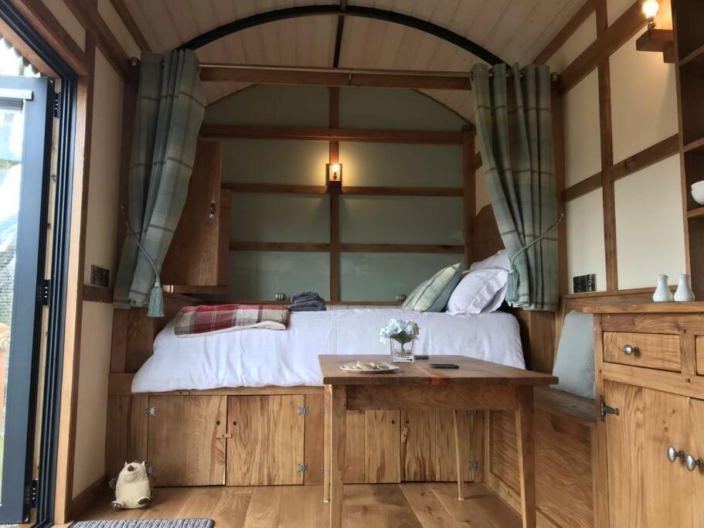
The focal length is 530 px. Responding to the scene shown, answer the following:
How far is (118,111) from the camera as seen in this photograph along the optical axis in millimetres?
2965

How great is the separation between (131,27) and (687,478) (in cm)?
334

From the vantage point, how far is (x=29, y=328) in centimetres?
228

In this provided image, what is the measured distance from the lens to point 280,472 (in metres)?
2.91

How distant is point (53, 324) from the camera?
2.33m

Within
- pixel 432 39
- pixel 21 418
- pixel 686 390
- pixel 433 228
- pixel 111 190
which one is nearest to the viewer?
pixel 686 390

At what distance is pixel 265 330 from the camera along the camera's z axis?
2.96 metres

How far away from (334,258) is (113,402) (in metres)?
2.29

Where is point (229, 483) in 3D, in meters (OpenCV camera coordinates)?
(-0.66, 1.19, 2.88)

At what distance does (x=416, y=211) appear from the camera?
15.7 ft

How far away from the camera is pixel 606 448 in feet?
5.84

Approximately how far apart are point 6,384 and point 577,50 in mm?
3362

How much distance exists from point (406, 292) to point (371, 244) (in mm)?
528

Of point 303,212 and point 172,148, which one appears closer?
point 172,148

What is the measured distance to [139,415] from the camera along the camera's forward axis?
2.87m

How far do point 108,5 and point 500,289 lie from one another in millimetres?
2691

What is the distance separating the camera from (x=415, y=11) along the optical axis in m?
3.79

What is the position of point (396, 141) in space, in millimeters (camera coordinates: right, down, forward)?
(398, -1104, 4820)

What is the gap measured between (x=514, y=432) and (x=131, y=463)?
191cm

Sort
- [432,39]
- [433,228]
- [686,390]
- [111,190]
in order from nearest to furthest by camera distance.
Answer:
[686,390]
[111,190]
[432,39]
[433,228]

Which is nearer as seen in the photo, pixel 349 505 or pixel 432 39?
pixel 349 505

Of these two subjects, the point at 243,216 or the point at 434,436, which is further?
the point at 243,216

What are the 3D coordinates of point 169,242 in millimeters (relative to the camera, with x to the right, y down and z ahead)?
(-1002, -119, 2928)
